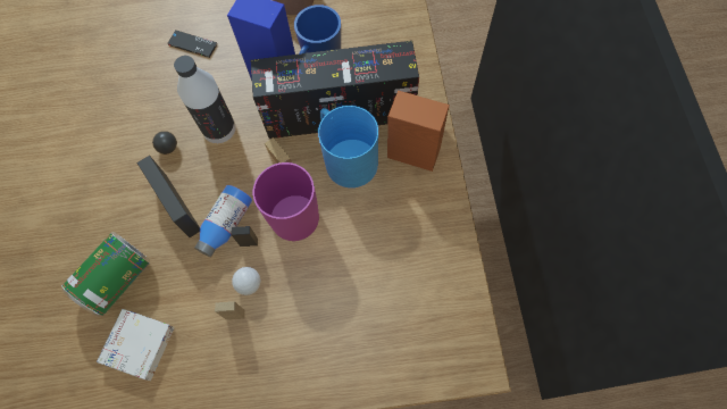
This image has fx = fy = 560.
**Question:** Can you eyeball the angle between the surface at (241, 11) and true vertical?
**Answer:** About 89°

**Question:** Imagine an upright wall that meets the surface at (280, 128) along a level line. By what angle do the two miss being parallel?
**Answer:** About 0°

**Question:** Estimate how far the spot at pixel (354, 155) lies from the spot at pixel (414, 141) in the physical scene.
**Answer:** About 12.5 cm

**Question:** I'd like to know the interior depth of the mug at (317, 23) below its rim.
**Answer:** About 8.1 cm

